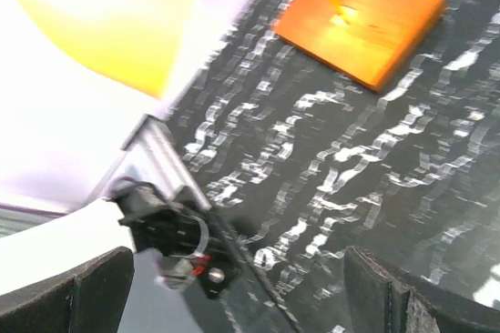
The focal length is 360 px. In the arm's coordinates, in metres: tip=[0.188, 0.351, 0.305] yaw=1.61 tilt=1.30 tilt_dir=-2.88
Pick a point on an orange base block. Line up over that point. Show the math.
Orange base block: at (366, 41)
Going straight down, the gripper lands at: (416, 302)
Error right in the image ≈ -0.002 m
Error up in the image ≈ 0.314 m
Image right, in the arm's axes = (cos(yaw), sin(yaw)) = (cos(1.61), sin(1.61)) = (-0.039, 0.999)
Image up, in the arm's axes = (-sin(yaw), cos(yaw)) = (-0.999, -0.039)
Move = error right × image right + error up × image up = -0.002 × (-0.039, 0.999) + 0.314 × (-0.999, -0.039) = (-0.314, -0.014) m
Goal = tip + move = (0.188, 0.351) + (-0.314, -0.014) = (-0.126, 0.337) m
Distance to move = √((-0.314)² + (-0.014)²) = 0.314 m
Lined up before the move (within 0.02 m)? 0.314 ≥ 0.02, so no
